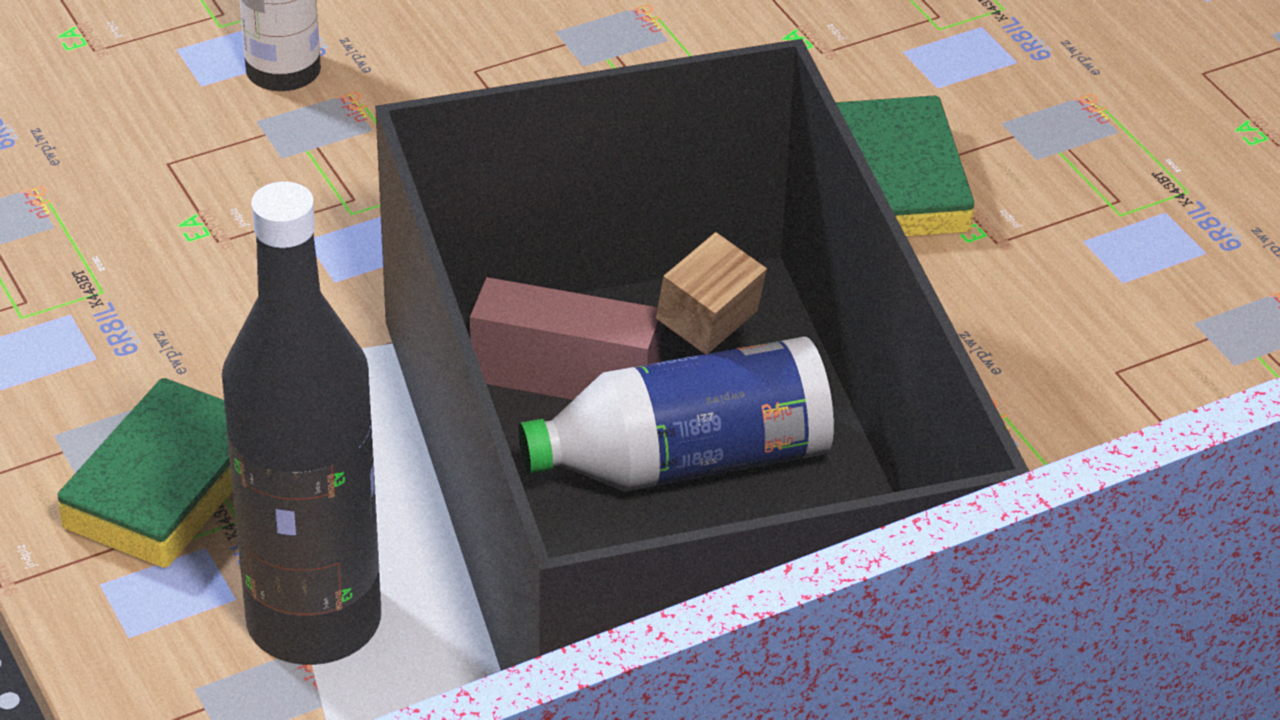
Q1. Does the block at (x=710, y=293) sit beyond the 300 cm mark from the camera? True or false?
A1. False

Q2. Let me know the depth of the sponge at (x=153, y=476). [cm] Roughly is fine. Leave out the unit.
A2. 178

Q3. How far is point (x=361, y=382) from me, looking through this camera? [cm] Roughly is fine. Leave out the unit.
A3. 161

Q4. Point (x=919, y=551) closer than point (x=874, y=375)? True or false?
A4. True

